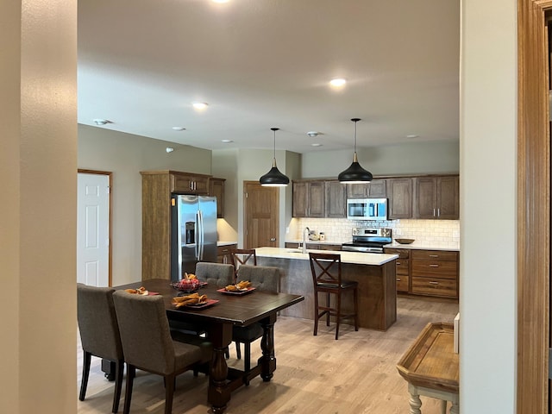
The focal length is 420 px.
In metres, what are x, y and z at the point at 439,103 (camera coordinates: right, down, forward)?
(1.81, -1.14, 4.66)

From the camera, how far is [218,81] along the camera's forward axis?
3.88 m

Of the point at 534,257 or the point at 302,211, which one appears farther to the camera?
the point at 302,211

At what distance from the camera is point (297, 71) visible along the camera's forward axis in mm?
3568

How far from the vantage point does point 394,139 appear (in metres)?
7.05

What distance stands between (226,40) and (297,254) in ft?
11.4

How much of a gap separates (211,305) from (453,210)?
16.7ft

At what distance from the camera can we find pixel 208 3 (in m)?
2.41

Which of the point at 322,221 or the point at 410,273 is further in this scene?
the point at 322,221

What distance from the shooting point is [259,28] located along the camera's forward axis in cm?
273

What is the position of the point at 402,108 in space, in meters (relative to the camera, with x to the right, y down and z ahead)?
(1.46, -1.14, 4.88)

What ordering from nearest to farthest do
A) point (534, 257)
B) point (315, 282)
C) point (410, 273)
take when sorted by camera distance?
point (534, 257) < point (315, 282) < point (410, 273)

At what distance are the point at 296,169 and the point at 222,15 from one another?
20.3 ft

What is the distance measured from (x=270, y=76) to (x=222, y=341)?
226 cm

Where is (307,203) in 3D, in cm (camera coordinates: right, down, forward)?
(63, -8, 843)

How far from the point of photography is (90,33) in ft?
9.19

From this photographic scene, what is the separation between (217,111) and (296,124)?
1.23 metres

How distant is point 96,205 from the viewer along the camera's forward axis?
6.10 metres

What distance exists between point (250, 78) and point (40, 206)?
9.34ft

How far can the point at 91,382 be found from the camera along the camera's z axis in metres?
3.62

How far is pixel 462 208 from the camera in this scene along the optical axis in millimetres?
1328

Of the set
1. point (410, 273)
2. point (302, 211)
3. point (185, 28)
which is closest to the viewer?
point (185, 28)
